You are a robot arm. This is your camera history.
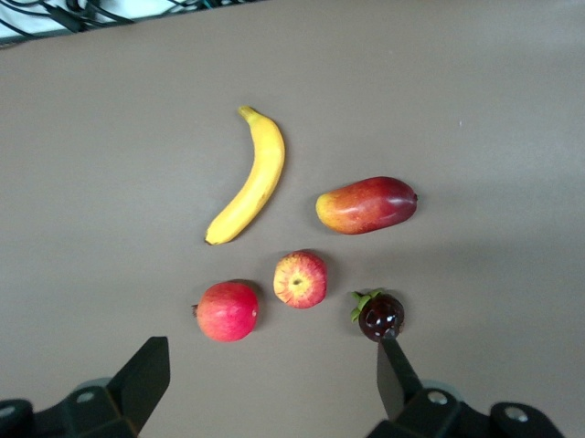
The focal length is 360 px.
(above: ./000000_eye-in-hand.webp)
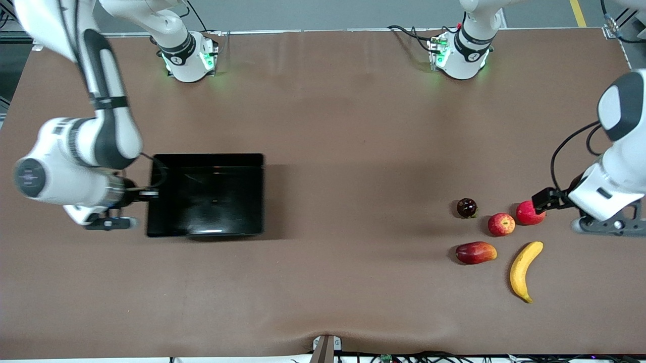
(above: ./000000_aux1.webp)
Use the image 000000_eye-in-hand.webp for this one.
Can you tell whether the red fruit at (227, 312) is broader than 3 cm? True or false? True
